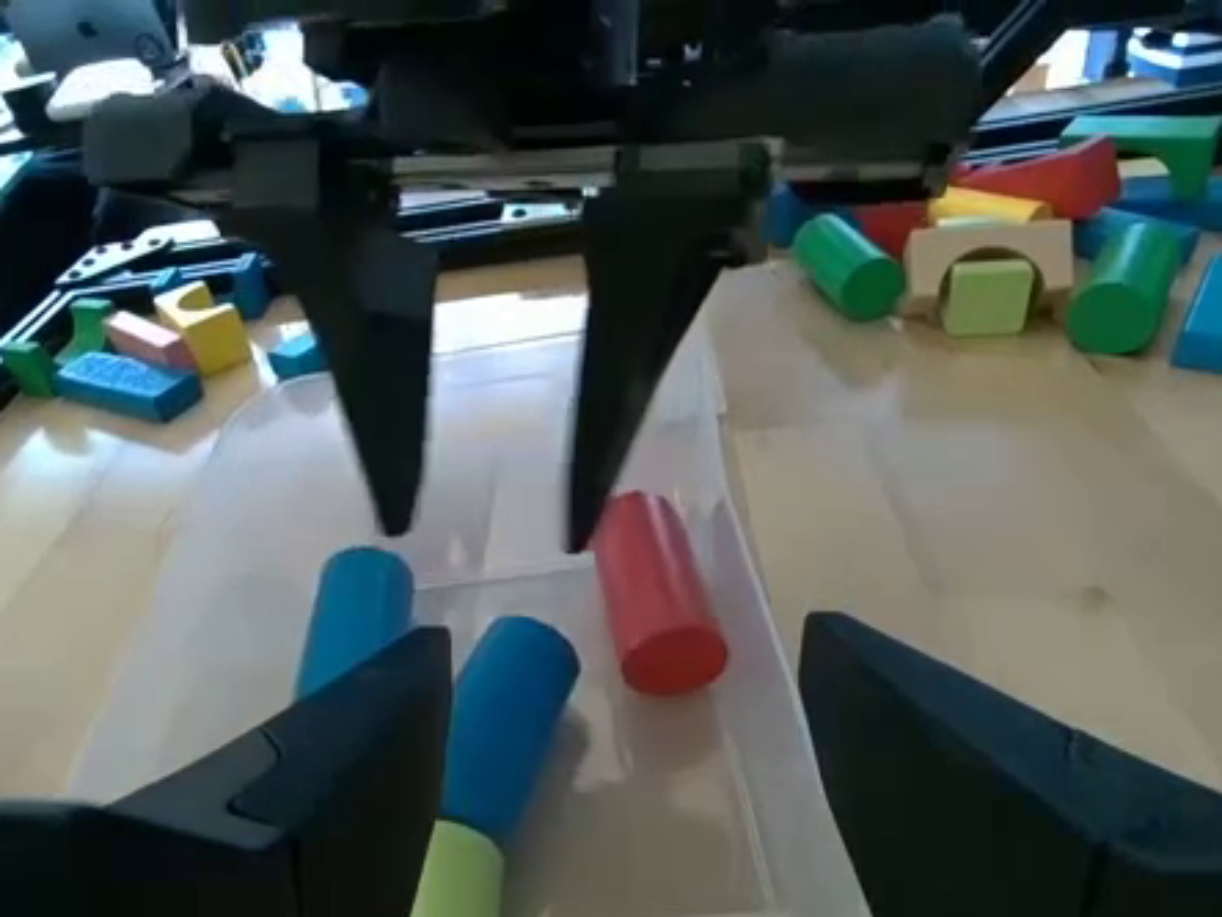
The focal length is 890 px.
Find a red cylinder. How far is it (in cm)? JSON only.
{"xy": [667, 637], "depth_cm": 23.3}
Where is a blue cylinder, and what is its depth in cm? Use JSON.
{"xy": [521, 670], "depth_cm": 23.0}
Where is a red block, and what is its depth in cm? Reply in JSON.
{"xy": [1066, 177], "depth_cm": 40.3}
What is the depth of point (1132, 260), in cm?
35.1
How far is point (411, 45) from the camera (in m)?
0.16
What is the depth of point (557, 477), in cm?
35.1
